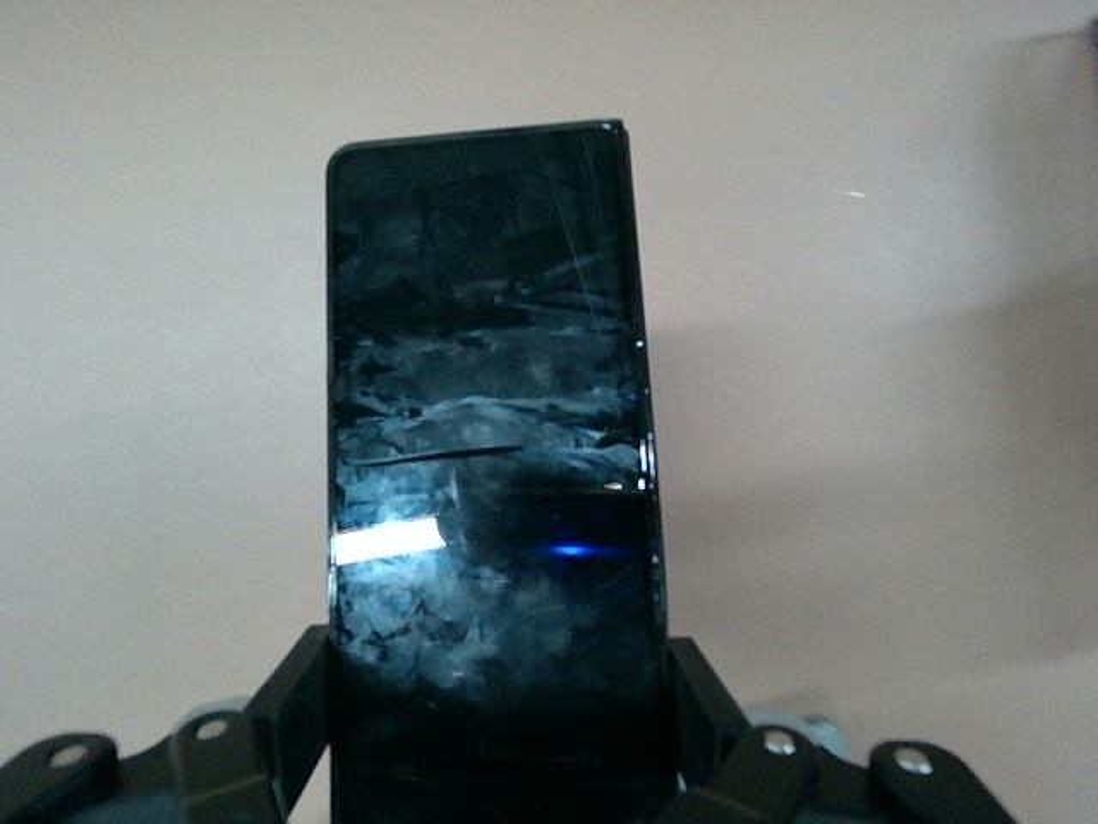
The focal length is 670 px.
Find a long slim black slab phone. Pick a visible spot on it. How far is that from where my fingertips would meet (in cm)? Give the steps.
Where the fingertips would meet: pixel (509, 656), depth ≈ 16.4 cm
Long slim black slab phone: pixel (498, 565), depth ≈ 13.9 cm
Forward = object depth − fingertip depth = 13.9 − 16.4 = -2.5 cm
Right of the fingertips ≈ -0.1 cm
Down from the fingertips ≈ -2.8 cm
Distance = √(forward² + right² + down²) = √((-2.5)² + (-0.1)² + (-2.8)²) = 3.8 cm
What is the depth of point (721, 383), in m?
0.377
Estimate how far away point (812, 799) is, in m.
0.101
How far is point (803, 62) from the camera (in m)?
0.378
